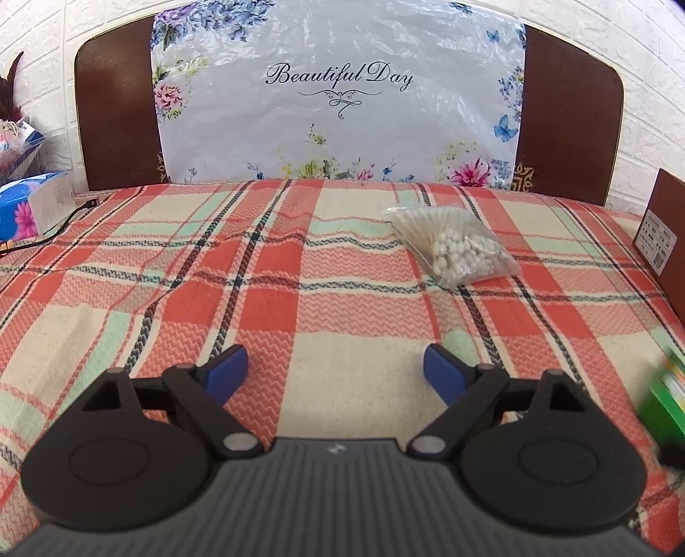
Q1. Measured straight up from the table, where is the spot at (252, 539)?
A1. Relative to the table, the height of the spot at (252, 539) is 6.7 centimetres.

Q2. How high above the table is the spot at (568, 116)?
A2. The spot at (568, 116) is 11.6 centimetres above the table.

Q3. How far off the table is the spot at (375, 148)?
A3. Measured up from the table, the spot at (375, 148) is at 2.8 centimetres.

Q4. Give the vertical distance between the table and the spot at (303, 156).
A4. Measured up from the table, the spot at (303, 156) is at 1.6 centimetres.

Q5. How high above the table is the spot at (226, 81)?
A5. The spot at (226, 81) is 11.5 centimetres above the table.

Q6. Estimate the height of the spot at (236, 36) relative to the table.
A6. Relative to the table, the height of the spot at (236, 36) is 17.1 centimetres.

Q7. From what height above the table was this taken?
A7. The camera is 12.0 centimetres above the table.

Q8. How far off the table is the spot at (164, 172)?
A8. The spot at (164, 172) is 0.0 centimetres above the table.

